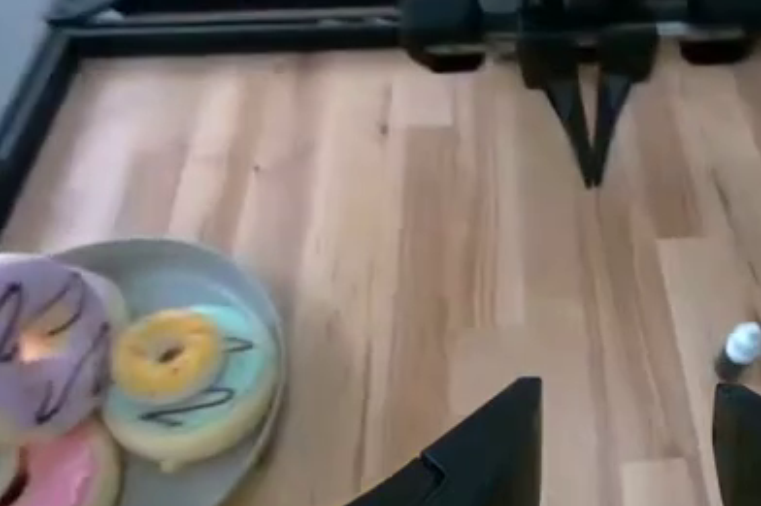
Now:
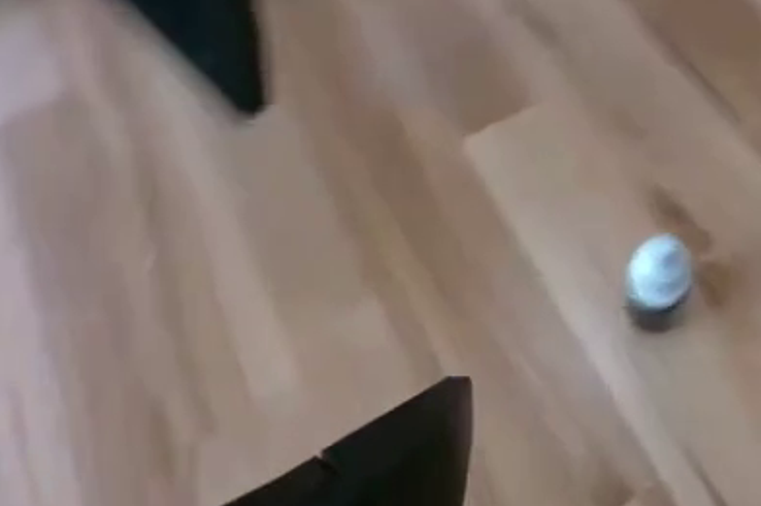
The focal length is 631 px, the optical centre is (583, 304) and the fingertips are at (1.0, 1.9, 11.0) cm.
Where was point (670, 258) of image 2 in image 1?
[754, 335]
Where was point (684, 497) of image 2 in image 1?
[709, 468]
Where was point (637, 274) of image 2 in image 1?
[732, 339]
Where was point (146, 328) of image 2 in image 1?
[452, 264]
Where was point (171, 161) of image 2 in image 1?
[494, 186]
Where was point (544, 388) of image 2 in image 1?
[655, 386]
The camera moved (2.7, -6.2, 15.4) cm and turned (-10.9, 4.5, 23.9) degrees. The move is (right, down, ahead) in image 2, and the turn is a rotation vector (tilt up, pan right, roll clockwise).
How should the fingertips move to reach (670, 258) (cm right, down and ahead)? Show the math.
Same point in image 1: (754, 335)
Lens distortion: small
Corrected for the turn = (754, 335) rotated by (10.9, -4.5, -23.9) degrees = (679, 156)
Disparity in y = 156 - 258 = -102 px
Pixels from centre = 156 - 304 = -148 px
Depth = (focal length * move down - pixels from centre * move ahead) / disparity = (631 * (-6.2) - (-148) * 15.4) / (-102) = (-3912.2 - (-2279.2)) / (-102) = -1633 / (-102) = 16.0 cm
Right of the camera = (x - centre x) * depth / focal length = (670 - 583) * 16.0 / 631 = 2.2 cm
Down from the camera = (y - centre y) * depth / focal length = (258 - 304) * 16.0 / 631 = -1.2 cm
From the fingertips = (right, down, depth) - fingertips = (2.2, -1.2, 16.0) - (1.0, 1.9, 11.0) = (1.2, -3.1, 5.0) cm
Between the fingers? no
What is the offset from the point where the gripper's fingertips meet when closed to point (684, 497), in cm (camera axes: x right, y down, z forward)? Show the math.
Same point in image 1: (709, 468)
Lens distortion: small
Corrected for the turn = (709, 468) rotated by (10.9, -4.5, -23.9) degrees = (686, 294)
Disparity in y = 294 - 497 = -203 px
Pixels from centre = 294 - 304 = -10 px
Depth = (focal length * move down - pixels from centre * move ahead) / disparity = (631 * (-6.2) - (-10) * 15.4) / (-203) = (-3912.2 - (-154)) / (-203) = -3758.2 / (-203) = 18.5 cm
Right of the camera = (x - centre x) * depth / focal length = (684 - 583) * 18.5 / 631 = 3.0 cm
Down from the camera = (y - centre y) * depth / focal length = (497 - 304) * 18.5 / 631 = 5.7 cm
From the fingertips = (right, down, depth) - fingertips = (3.0, 5.7, 18.5) - (1.0, 1.9, 11.0) = (2.0, 3.8, 7.5) cm
Between the fingers? no
